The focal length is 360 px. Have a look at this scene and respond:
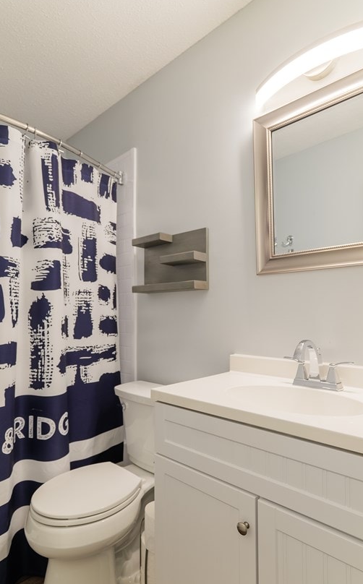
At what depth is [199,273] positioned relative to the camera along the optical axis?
1.71 meters

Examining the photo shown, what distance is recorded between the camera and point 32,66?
1.90 meters

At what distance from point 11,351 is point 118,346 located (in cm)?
68

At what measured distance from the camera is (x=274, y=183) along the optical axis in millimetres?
1456

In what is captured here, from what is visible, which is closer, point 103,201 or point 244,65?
point 244,65

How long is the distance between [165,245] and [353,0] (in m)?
1.18

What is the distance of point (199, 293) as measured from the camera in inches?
67.3

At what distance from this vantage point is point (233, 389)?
3.96 ft

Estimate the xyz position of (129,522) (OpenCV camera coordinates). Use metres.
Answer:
(-0.20, 0.87, 1.32)

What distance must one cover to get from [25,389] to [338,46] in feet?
5.96

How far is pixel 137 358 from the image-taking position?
2013 mm

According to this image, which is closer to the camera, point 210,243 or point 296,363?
point 296,363

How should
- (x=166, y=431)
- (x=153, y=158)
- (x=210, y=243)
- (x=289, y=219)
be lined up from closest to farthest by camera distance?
(x=166, y=431) → (x=289, y=219) → (x=210, y=243) → (x=153, y=158)

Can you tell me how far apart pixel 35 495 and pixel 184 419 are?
2.46 ft

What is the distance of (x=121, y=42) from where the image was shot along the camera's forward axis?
5.78 ft

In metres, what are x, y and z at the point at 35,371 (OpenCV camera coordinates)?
(-0.67, 0.36, 1.62)

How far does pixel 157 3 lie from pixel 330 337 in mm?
1546

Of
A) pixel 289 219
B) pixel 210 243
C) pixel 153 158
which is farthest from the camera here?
pixel 153 158

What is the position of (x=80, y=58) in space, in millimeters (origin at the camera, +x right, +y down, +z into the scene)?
(-515, -1189, 1853)

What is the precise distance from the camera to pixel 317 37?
4.46 ft

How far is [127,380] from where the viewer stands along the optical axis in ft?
6.68

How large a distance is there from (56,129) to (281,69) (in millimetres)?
1736
